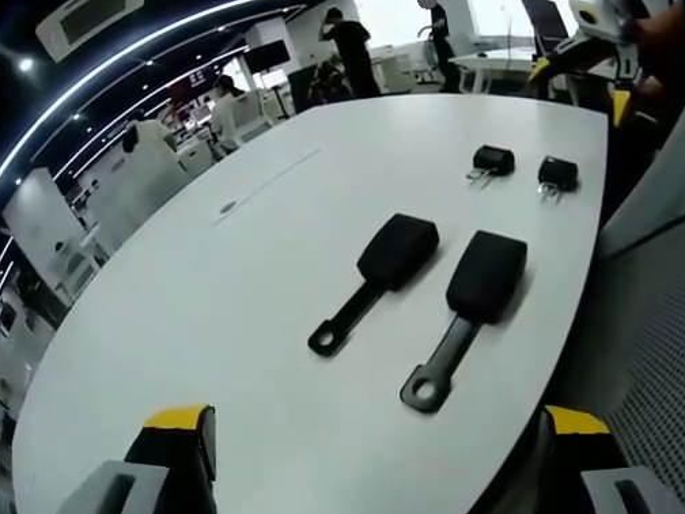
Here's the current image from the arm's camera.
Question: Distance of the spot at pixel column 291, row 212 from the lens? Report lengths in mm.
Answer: 435 mm.

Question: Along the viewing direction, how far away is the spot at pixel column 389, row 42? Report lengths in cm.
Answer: Roughly 354.0 cm from the viewpoint.

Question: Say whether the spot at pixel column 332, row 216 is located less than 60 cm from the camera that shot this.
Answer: Yes.

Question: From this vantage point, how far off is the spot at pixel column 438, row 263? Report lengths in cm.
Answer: It's about 25.9 cm away.

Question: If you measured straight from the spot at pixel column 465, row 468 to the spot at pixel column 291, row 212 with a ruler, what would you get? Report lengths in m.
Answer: Estimated: 0.394 m.

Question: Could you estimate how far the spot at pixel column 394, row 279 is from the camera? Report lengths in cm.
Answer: It's about 24.0 cm away.

